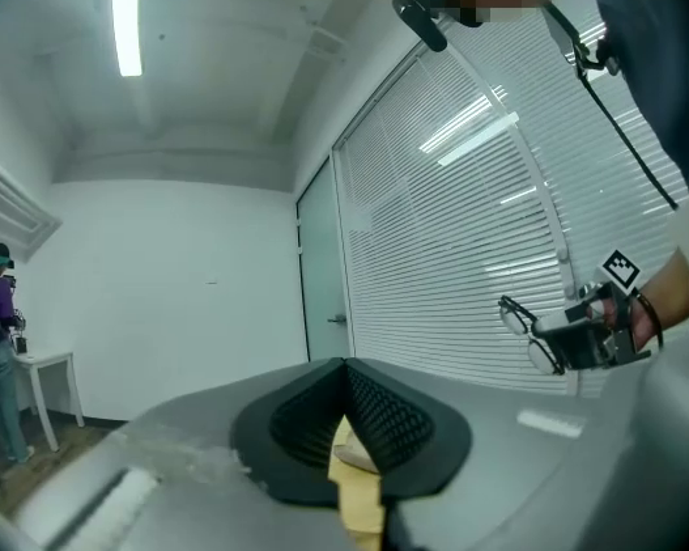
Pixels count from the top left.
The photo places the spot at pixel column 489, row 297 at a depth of 59 cm.
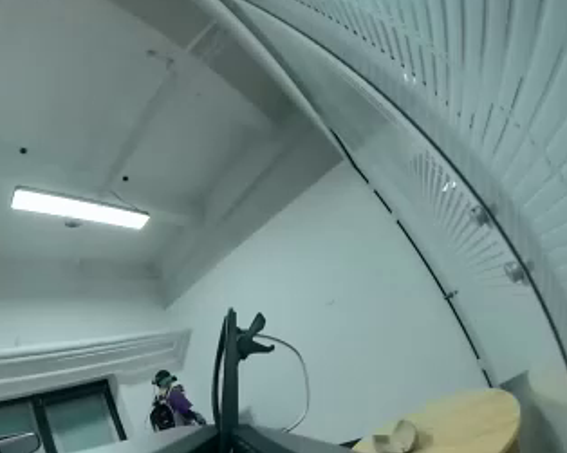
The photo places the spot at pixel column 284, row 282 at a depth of 276 cm.
